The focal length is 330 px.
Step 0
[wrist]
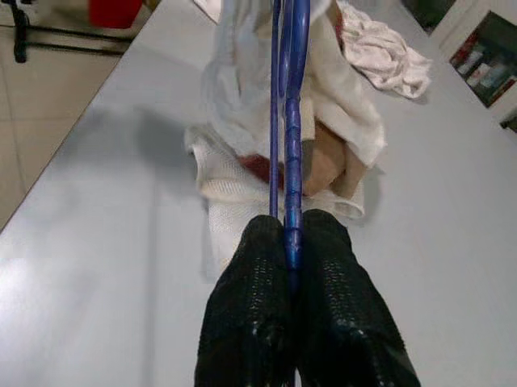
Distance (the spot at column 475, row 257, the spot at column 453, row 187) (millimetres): 118
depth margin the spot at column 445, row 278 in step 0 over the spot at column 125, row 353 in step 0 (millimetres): 130
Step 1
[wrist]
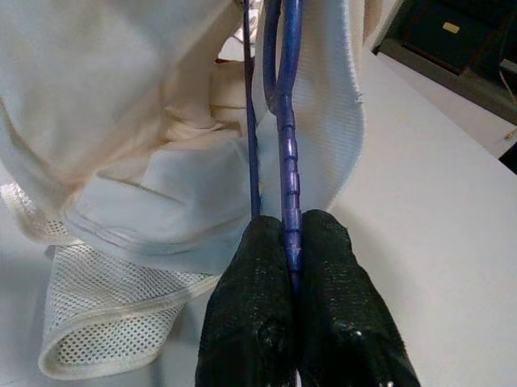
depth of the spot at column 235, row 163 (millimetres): 191
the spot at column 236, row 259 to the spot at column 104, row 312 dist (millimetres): 144
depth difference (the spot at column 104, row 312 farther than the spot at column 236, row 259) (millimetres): 106
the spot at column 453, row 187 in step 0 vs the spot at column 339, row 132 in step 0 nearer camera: spot at column 339, row 132 in step 0
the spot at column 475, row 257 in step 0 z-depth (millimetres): 360
